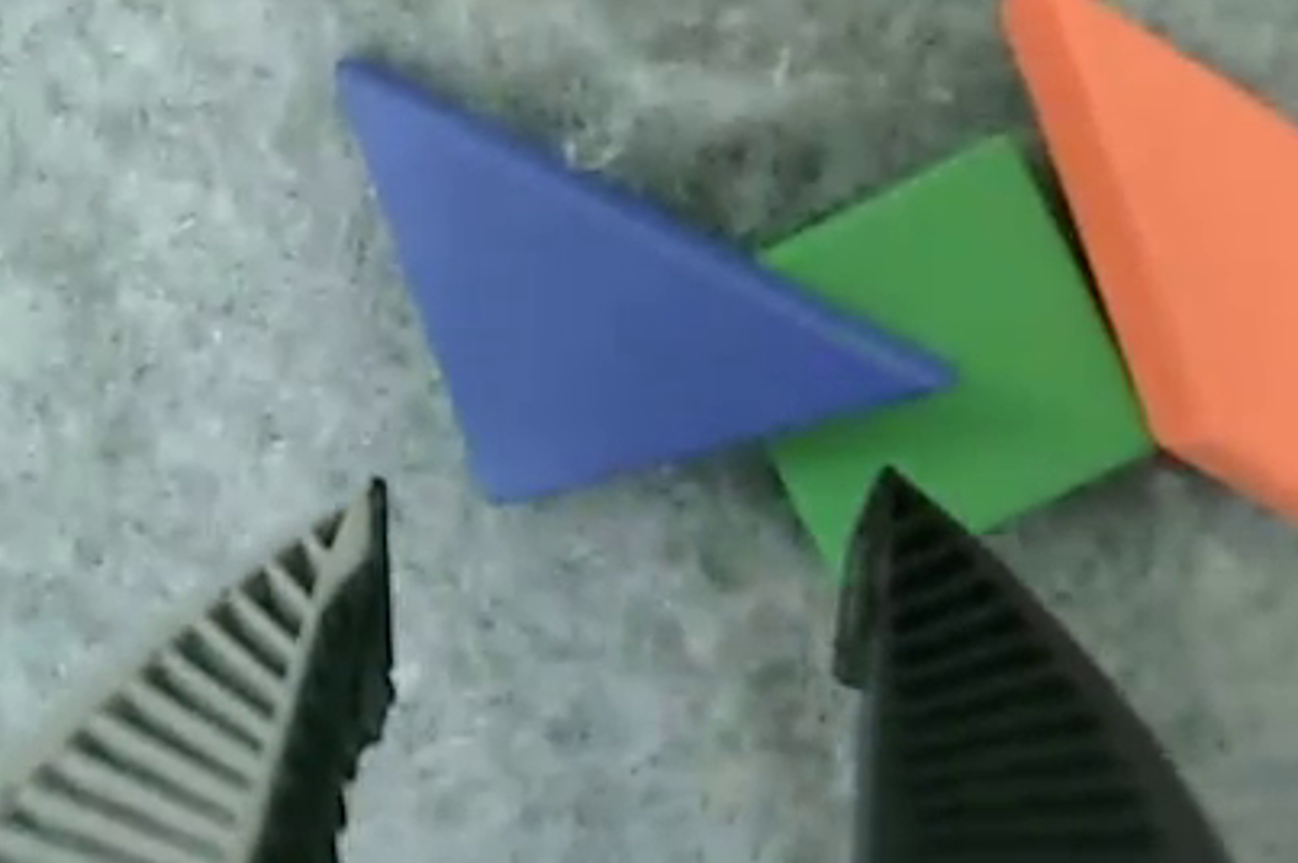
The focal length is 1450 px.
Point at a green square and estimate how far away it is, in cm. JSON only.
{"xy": [971, 378], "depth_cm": 14.5}
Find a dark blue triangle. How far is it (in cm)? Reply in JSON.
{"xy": [584, 310], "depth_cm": 14.1}
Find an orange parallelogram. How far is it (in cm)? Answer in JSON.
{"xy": [1228, 310], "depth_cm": 13.9}
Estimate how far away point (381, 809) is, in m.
0.162
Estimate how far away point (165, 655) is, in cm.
10.4
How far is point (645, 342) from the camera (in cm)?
14.0
